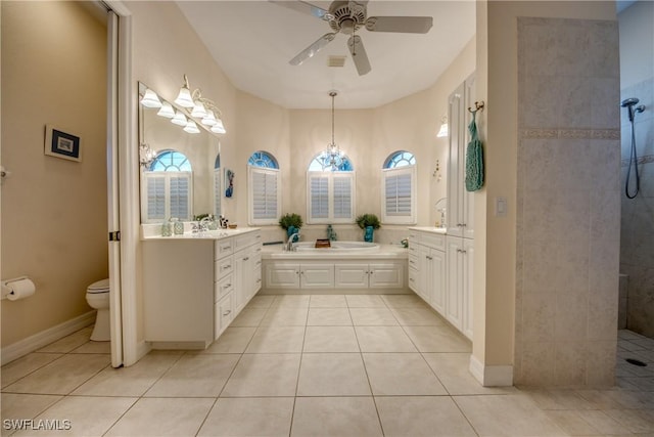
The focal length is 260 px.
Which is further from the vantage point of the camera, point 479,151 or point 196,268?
point 196,268

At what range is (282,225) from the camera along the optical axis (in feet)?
14.8

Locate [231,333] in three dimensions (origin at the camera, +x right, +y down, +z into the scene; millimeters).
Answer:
(-882, 1056, 2416)

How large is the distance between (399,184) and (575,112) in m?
2.79

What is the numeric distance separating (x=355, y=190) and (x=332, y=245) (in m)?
1.05

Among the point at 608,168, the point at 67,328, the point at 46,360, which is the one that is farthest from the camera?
the point at 67,328

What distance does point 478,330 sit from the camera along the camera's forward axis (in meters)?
1.74

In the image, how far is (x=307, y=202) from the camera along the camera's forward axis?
184 inches

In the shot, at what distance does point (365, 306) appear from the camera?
3098mm

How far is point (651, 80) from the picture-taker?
228 cm

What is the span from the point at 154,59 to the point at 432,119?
135 inches

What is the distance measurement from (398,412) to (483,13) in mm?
2432

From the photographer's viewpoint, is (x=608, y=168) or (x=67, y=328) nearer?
(x=608, y=168)

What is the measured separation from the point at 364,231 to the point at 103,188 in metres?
3.60

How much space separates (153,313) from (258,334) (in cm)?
86

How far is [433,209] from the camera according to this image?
393 centimetres

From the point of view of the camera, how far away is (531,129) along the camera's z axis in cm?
165

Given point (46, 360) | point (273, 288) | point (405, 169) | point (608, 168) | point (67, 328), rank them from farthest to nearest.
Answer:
point (405, 169), point (273, 288), point (67, 328), point (46, 360), point (608, 168)

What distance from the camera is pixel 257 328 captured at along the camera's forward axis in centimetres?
252

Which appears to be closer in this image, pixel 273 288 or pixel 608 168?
pixel 608 168

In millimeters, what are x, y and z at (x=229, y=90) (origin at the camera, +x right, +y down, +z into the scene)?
(-1390, -1820, 3730)

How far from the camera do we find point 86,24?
2547 millimetres

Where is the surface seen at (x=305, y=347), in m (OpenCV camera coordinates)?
(-0.18, 1.05, 2.13)
